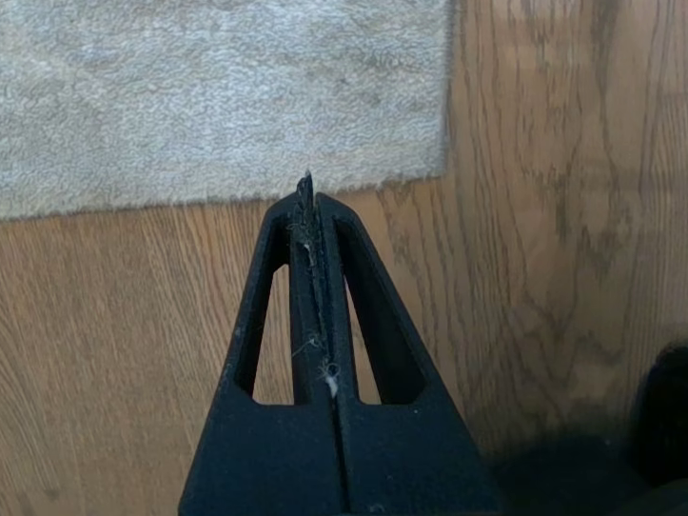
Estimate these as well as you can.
How far would I have to move to get from pixel (79,80) to pixel (643,190) in a straight line?
(A) 85.2 centimeters (B) 42.2 centimeters (C) 172.0 centimeters (D) 347.3 centimeters
B
How far would I have to move to get from pixel (62,223) to pixel (502,29) in a straight line?
(A) 49.2 centimeters (B) 35.1 centimeters
B
How far would I have to move to get from pixel (674,389) to pixel (223,203) in a straight line?
(A) 38.0 centimeters (B) 61.3 centimeters (C) 98.9 centimeters
A
Is pixel (643,190) or pixel (242,116) the nearer one?
(A) pixel (242,116) (B) pixel (643,190)
A
How far away does pixel (62,223) sit from the point where this was shot?
(A) 45.3 centimeters (B) 22.3 centimeters (C) 5.4 centimeters (D) 11.0 centimeters
A
Guess how far pixel (79,80) is from the lens.
(A) 40.4 centimeters (B) 20.9 centimeters (C) 151.5 centimeters (D) 78.3 centimeters
A
What is the depth value of pixel (502,29)?
(A) 43.4 centimeters (B) 84.3 centimeters
A
For this image, determine the depth of pixel (674,389).
(A) 99.0 centimeters (B) 361.1 centimeters (C) 189.1 centimeters (D) 51.8 centimeters
D
